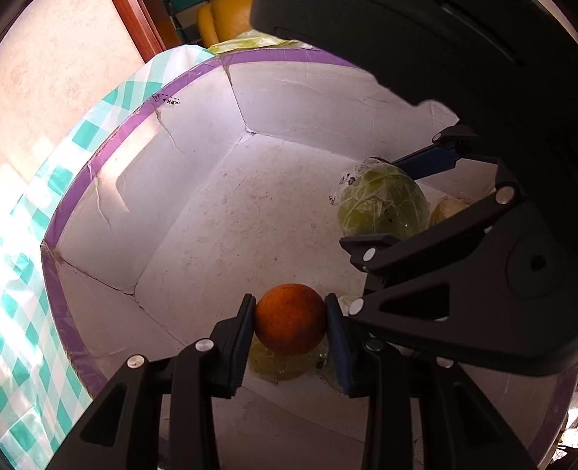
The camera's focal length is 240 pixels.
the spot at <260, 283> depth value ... 19.5 centimetres
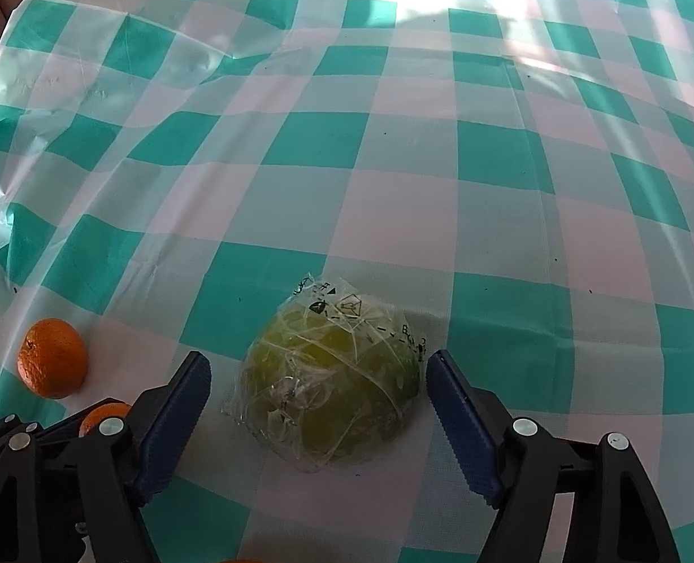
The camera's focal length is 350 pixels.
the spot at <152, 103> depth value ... 25.7 centimetres
